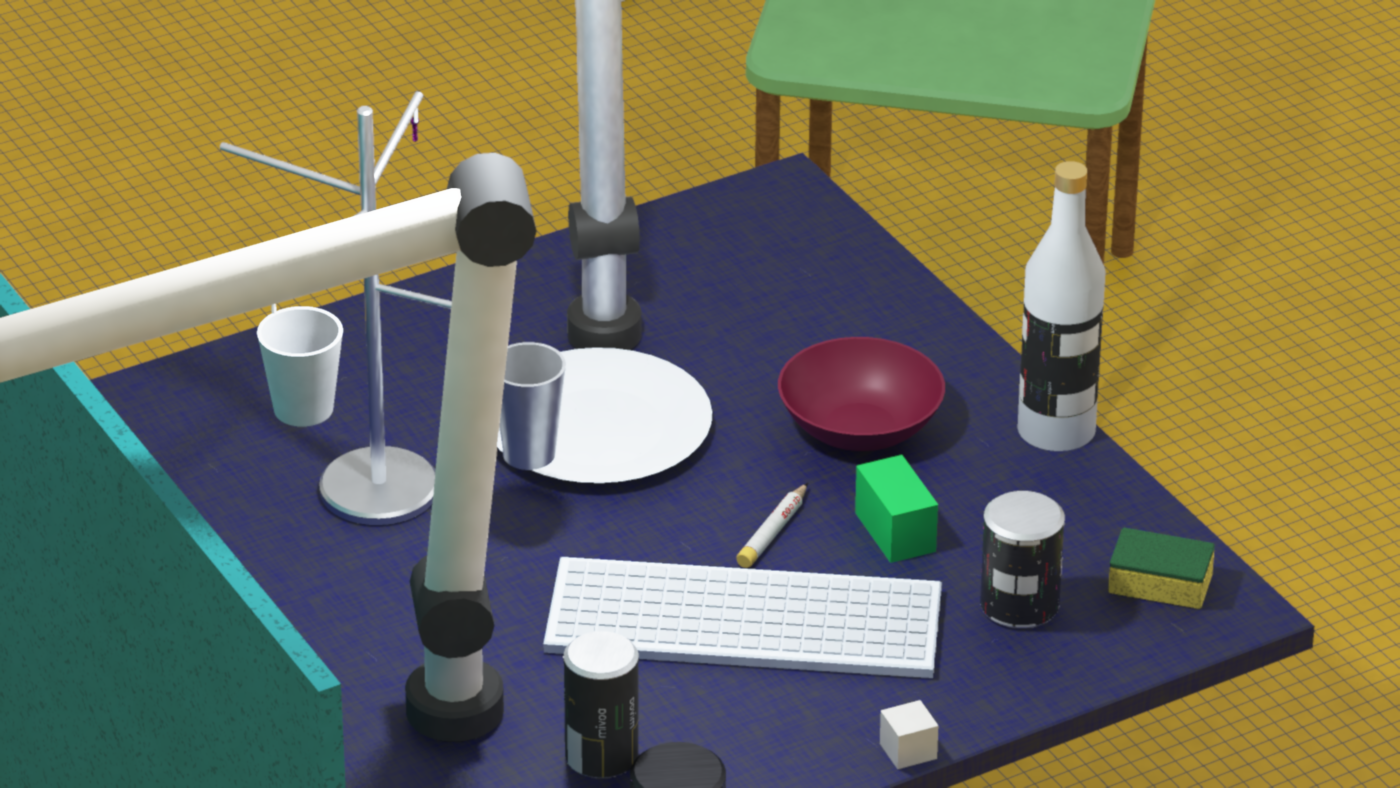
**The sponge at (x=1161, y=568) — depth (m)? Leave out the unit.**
4.83

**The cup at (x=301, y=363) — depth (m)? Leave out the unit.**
4.62

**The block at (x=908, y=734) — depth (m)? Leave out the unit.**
4.63

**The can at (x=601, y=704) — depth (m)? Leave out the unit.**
4.58

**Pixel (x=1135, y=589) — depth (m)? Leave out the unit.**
4.84

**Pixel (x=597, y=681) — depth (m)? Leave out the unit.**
4.57

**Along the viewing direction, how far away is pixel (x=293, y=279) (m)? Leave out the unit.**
4.37

